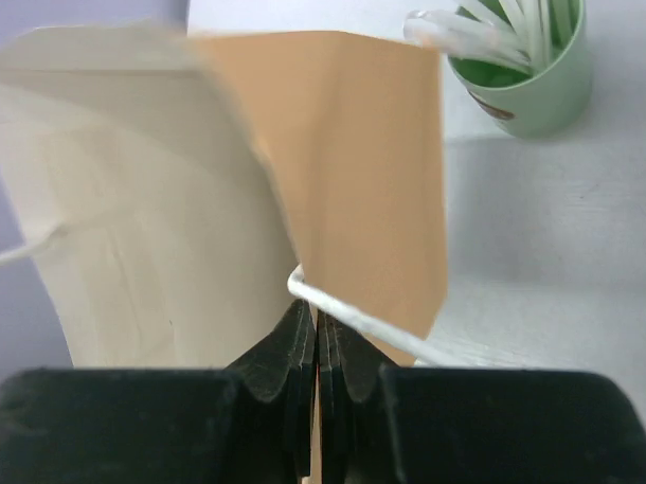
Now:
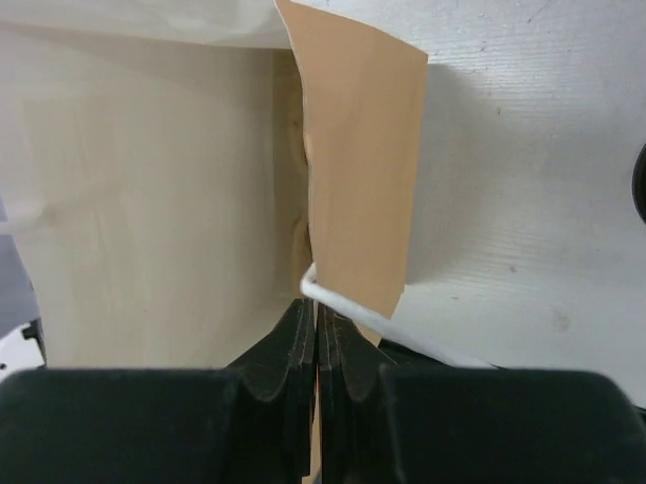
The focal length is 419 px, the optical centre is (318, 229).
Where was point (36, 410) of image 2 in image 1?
on the gripper
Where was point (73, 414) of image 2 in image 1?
on the gripper
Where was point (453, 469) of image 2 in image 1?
on the gripper
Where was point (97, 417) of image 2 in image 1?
on the gripper
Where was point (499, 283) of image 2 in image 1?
hidden
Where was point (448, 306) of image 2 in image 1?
hidden
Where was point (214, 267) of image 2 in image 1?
hidden
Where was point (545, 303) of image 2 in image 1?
hidden
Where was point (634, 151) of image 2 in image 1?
out of view
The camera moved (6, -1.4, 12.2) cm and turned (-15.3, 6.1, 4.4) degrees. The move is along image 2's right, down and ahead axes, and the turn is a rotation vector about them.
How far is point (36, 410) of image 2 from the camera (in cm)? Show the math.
In image 1: it moves with the camera, so can't triangulate
Estimated depth ≈ 3.0 cm
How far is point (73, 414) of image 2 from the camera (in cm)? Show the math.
In image 1: it moves with the camera, so can't triangulate
Estimated depth ≈ 3.0 cm
